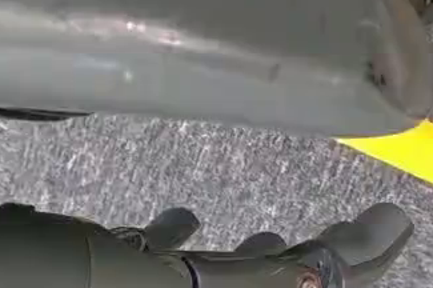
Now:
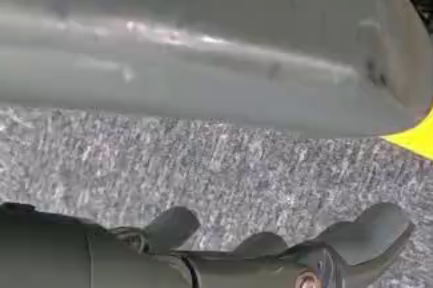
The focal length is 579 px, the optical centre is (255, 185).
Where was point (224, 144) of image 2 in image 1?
[207, 155]
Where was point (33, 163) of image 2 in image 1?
[19, 170]
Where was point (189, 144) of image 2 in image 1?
[173, 154]
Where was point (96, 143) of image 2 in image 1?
[81, 151]
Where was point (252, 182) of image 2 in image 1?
[234, 192]
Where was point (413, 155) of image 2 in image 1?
[392, 168]
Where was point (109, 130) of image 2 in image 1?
[95, 138]
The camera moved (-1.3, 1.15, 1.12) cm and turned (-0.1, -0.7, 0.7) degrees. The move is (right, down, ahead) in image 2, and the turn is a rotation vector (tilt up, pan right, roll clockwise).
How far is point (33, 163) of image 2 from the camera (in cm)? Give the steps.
Match in image 1: (19, 170)
Lens distortion: small
Without the rotation = (19, 170) rotated by (0.1, 0.7, -0.7) degrees = (27, 172)
Parallax in y = 172 − 163 = 9 px, too small to triangulate
Depth by eye ≈ 78.1 cm
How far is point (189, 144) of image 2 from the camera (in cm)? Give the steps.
Match in image 1: (173, 154)
Lens distortion: small
Without the rotation = (173, 154) rotated by (0.1, 0.7, -0.7) degrees = (180, 154)
Parallax in y = 154 − 144 = 10 px
Pixels from centre = 154 − 185 = -31 px
Depth = (focal length × move down − pixels from centre × move ahead) ÷ parallax = (579 × 1.15 − (-31) × 1.12) ÷ 10 = (665.85 − (-34.72)) ÷ 10 = 700.57 ÷ 10 = 70.1 cm
